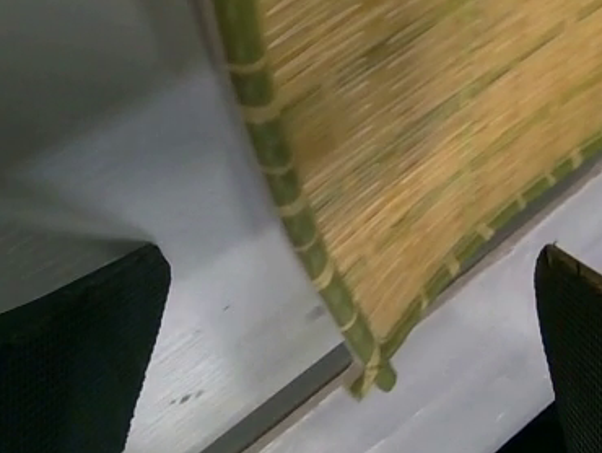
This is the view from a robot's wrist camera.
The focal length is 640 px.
- nearer the camera, the point at (357,442) or the point at (25,326): the point at (25,326)
- nearest to cam (the point at (267,155)|the point at (72,118)): the point at (72,118)
- the point at (49,251) camera depth: 13.2 cm
- lens-to-point at (500,158) distance: 20.8 cm
- distance from the point at (267,155) to the point at (72,118): 3.9 cm
